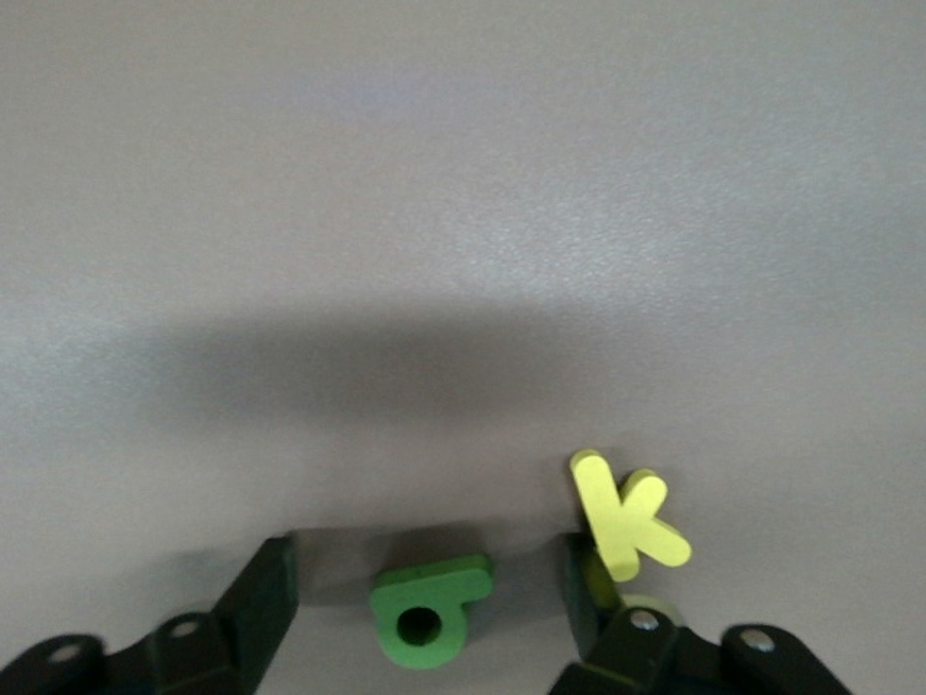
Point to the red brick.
no red brick in this image
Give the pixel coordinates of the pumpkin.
not in the image
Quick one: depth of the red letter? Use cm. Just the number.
red letter not visible
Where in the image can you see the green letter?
<427, 611>
